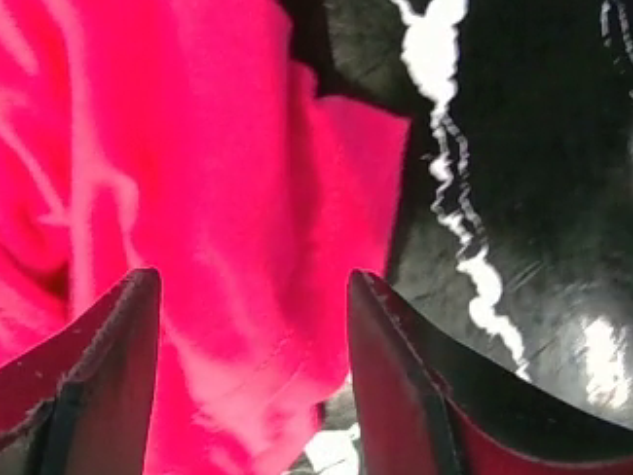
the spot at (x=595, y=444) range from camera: 0.07 m
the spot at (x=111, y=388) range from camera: 0.10 m
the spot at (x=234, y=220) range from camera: 0.16 m
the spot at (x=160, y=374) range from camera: 0.18 m
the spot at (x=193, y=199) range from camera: 0.16 m
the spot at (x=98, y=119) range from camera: 0.16 m
